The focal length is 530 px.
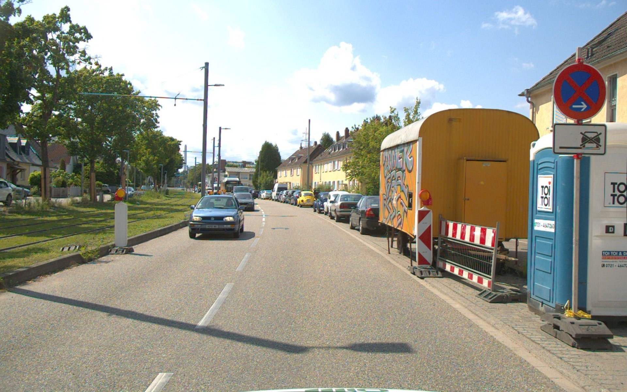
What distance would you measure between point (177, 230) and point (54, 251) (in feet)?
27.3

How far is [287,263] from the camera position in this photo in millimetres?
11392

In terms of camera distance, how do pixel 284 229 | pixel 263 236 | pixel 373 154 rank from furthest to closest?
1. pixel 373 154
2. pixel 284 229
3. pixel 263 236

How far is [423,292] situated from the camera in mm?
8282

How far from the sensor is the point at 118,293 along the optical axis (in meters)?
7.93

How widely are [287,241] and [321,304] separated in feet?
29.6

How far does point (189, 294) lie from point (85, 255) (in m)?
4.67

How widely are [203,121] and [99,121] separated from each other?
520 inches

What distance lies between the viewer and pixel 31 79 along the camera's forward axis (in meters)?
26.7

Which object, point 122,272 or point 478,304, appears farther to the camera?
point 122,272

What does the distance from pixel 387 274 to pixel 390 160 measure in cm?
378

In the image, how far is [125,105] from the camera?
43517 millimetres

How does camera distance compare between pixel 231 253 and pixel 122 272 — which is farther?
pixel 231 253

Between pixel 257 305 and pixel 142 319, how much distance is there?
4.97 feet

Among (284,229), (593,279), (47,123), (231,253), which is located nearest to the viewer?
(593,279)

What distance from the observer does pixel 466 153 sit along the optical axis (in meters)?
10.3

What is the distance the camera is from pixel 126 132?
50.0 metres

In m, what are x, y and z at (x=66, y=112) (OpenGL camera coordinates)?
(-19.40, 5.88, -40.61)

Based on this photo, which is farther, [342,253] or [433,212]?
[342,253]

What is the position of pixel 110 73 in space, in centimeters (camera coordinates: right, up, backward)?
(-1593, 875, -4041)

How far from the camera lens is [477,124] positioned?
10292 millimetres

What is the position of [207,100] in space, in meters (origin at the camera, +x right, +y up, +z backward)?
(-7.89, 6.24, -37.36)

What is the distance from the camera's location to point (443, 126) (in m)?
10.3
